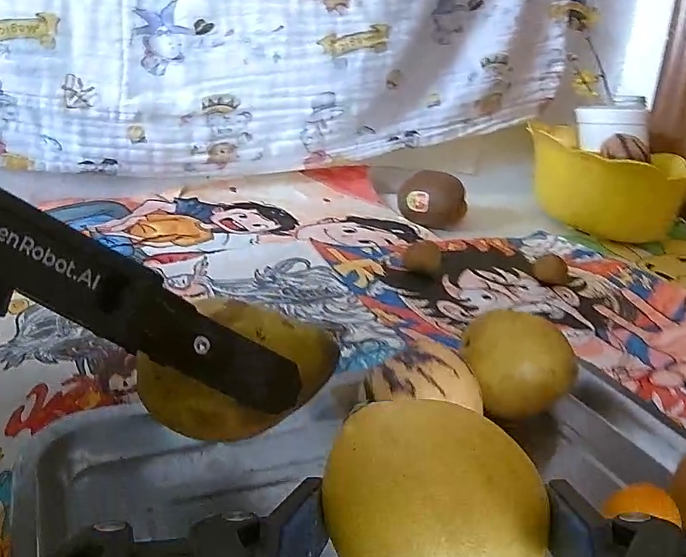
The yellow lemon @ (436, 512) sits 10.7 cm from the camera.
A straight line from pixel (38, 179) to the yellow lemon @ (436, 512) would be 50.4 cm long.
Between pixel (177, 422) and pixel (38, 179), the one that comes first in depth is pixel (177, 422).
Relative to the camera, pixel (427, 25) sits at a depth of 55.3 cm.
In the depth comparison of pixel (668, 28) and pixel (500, 360), the closer one is pixel (500, 360).
